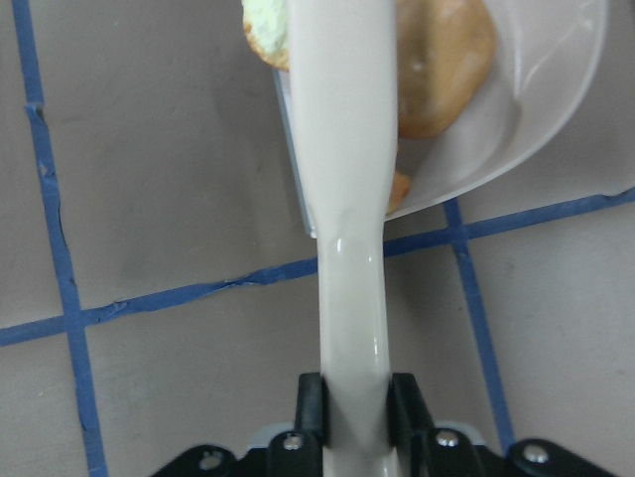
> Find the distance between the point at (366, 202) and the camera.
Looks like 6.2 inches.
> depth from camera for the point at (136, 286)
Maybe 10.8 inches.
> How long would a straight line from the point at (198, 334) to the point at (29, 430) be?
About 4.3 inches apart.
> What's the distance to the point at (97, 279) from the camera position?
Approximately 10.7 inches.
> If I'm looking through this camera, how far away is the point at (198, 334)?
Depth: 10.8 inches.
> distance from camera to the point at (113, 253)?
Roughly 10.8 inches.
